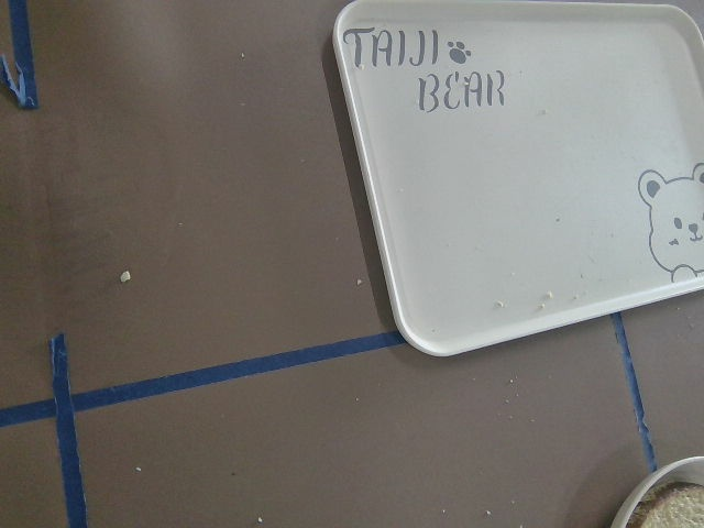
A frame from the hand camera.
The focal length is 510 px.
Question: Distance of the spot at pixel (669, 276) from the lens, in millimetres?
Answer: 440 mm

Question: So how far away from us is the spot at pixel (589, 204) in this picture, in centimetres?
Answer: 42.5 cm

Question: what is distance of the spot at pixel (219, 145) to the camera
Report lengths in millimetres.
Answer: 337 mm

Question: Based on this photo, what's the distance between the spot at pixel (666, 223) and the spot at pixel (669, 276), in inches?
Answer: 1.9 in

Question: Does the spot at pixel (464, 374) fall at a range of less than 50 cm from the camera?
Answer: yes

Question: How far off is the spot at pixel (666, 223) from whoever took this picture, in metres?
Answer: 0.449 m

